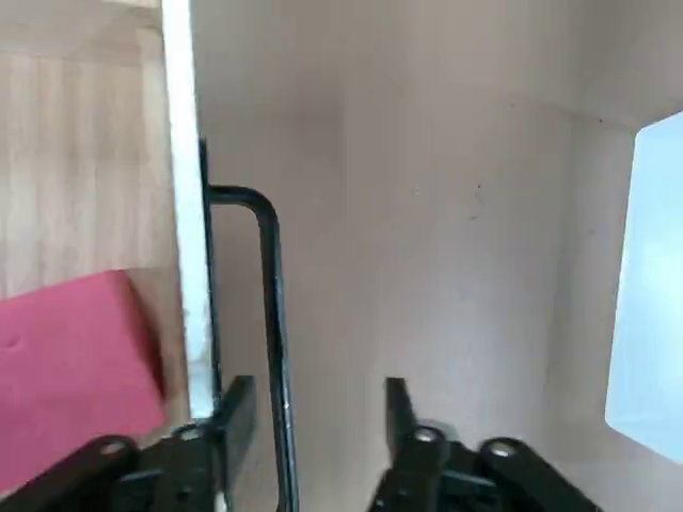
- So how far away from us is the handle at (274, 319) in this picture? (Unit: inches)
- 8.0 in
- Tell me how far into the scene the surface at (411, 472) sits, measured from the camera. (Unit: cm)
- 8.6 cm
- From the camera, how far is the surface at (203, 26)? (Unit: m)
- 0.298 m
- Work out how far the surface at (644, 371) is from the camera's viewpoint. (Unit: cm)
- 36.9 cm
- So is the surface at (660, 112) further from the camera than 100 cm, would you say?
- No
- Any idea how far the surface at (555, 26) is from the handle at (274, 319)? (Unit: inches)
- 14.7 in
